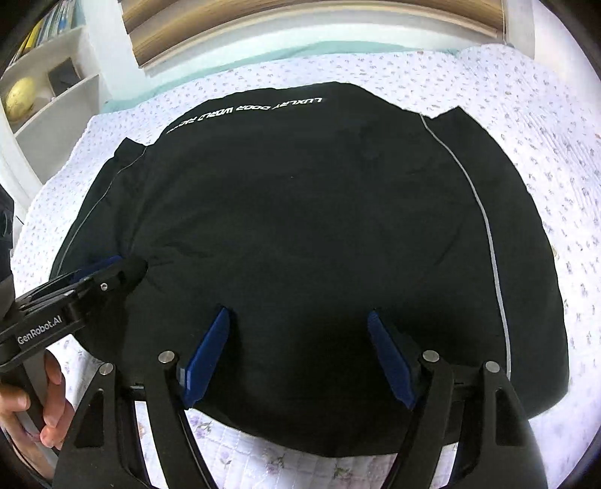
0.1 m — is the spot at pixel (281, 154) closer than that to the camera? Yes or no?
No

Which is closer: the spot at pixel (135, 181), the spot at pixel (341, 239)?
The spot at pixel (341, 239)

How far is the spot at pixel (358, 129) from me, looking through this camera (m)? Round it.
0.15 m

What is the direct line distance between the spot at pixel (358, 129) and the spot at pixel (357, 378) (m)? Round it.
0.16 m

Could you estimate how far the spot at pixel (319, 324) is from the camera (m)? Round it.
0.11 m

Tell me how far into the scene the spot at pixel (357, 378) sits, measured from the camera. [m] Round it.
0.10 m

